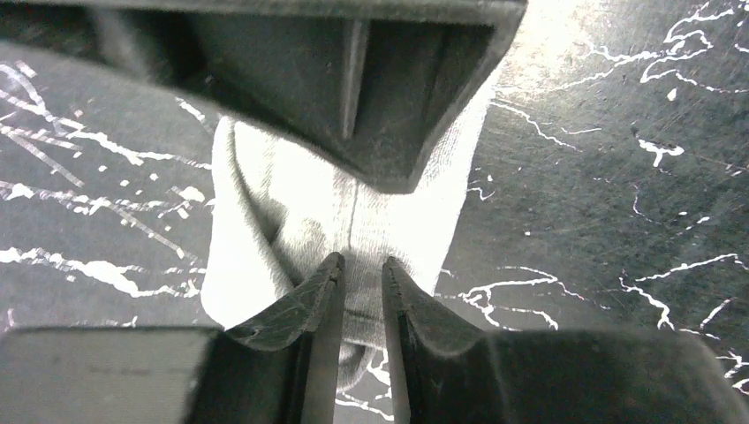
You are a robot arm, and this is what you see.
**Question:** How far from the camera would you say the cloth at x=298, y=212 is?
A: 16 centimeters
B: 75 centimeters
C: 44 centimeters
D: 26 centimeters
**Answer:** A: 16 centimeters

**Question:** Is the gripper currently to the right of the cloth, so that it must move left?
A: Yes
B: No
**Answer:** A: Yes

